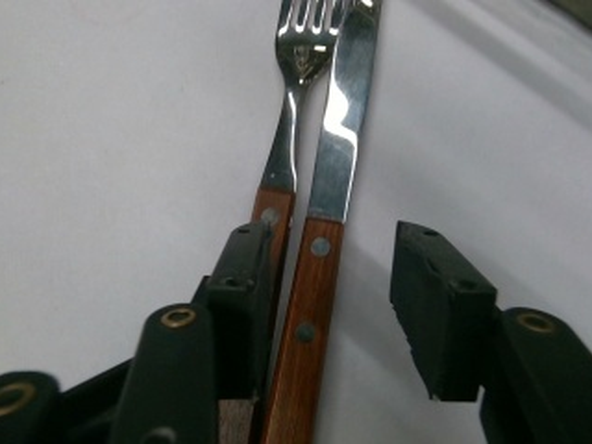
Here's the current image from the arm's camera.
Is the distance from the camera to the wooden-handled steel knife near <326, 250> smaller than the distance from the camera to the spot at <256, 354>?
Nope.
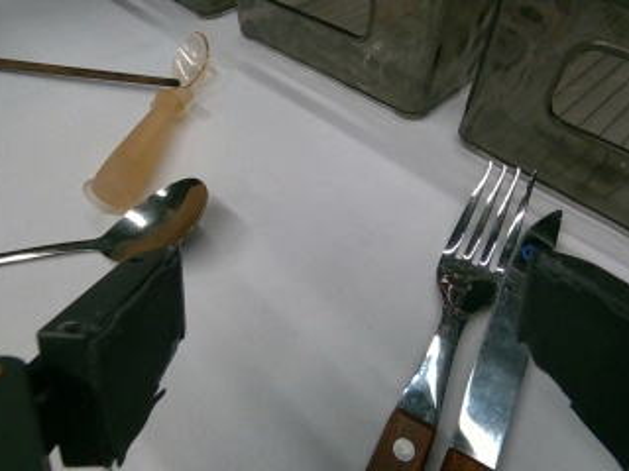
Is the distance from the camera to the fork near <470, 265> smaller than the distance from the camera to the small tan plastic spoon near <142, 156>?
Yep.
